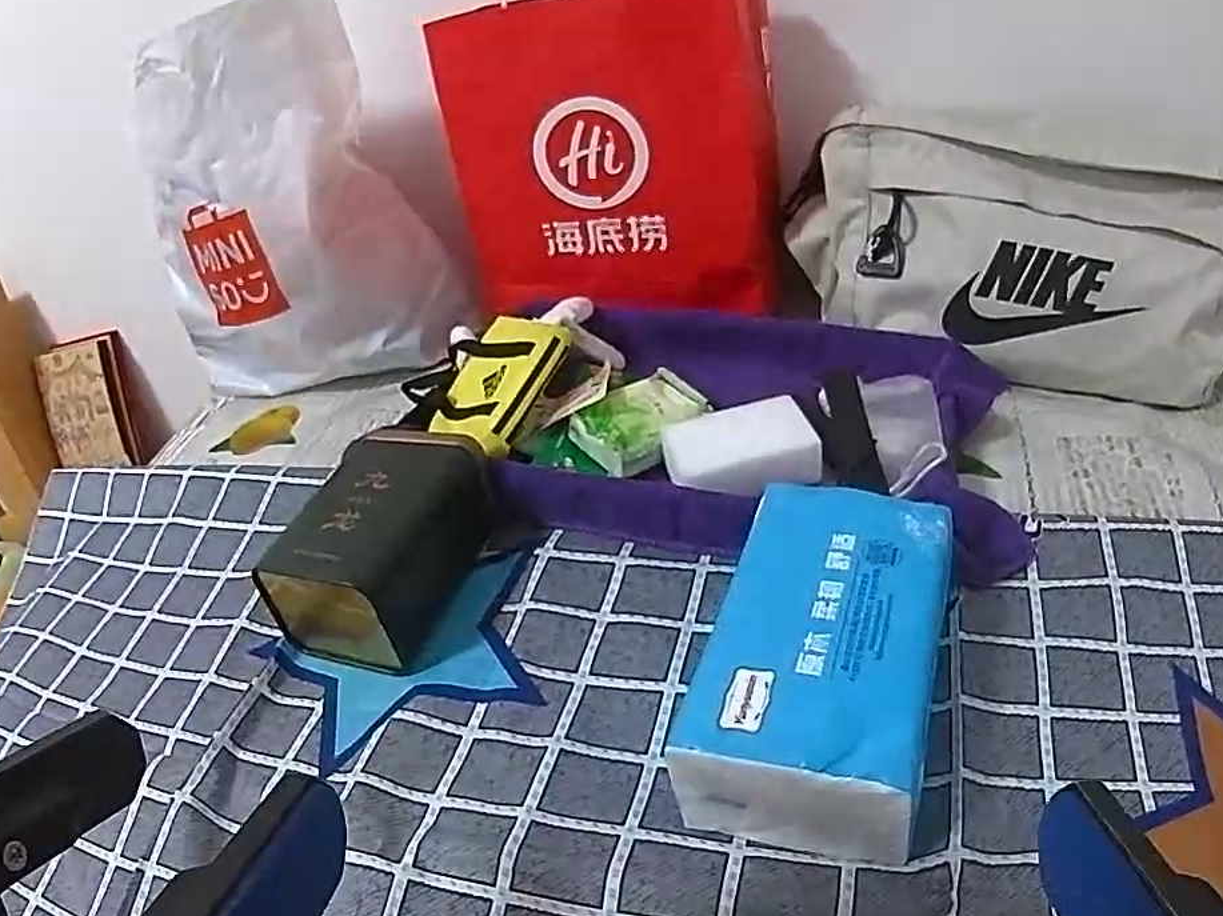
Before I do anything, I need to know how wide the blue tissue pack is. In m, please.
About 0.086 m.
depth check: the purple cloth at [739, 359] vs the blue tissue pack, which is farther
The purple cloth is further.
